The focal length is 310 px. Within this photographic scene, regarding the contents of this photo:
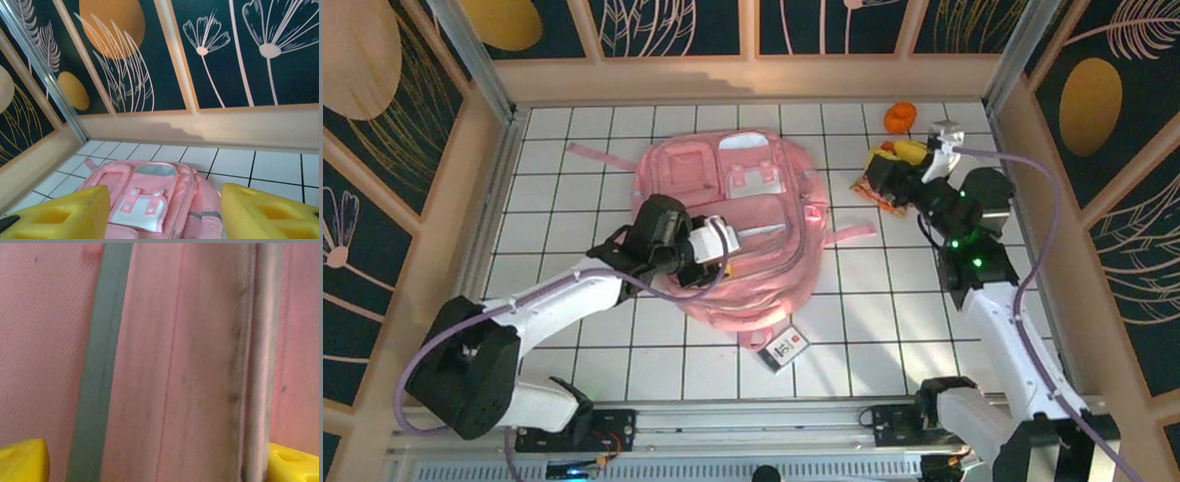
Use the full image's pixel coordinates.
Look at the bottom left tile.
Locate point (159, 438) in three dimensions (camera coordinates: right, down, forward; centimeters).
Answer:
(0.0, 2.4, 9.8)

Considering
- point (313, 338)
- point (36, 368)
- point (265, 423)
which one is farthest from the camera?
point (36, 368)

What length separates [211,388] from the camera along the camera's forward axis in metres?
0.096

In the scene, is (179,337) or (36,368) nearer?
(179,337)

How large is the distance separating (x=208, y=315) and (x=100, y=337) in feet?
0.132

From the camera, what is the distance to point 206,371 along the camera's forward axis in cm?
9.8

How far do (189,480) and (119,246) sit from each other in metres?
0.089

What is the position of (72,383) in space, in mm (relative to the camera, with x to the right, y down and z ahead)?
(-34, 8, 122)

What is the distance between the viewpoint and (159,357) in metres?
0.106

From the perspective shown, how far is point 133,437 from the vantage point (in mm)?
101

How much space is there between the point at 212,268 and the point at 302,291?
0.109 ft

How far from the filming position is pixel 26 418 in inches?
4.91

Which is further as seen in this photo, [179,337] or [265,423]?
[179,337]

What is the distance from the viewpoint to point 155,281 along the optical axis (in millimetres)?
113

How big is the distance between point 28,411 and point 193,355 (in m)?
0.072

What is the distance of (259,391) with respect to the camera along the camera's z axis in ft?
0.283

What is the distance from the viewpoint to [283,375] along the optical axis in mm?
104
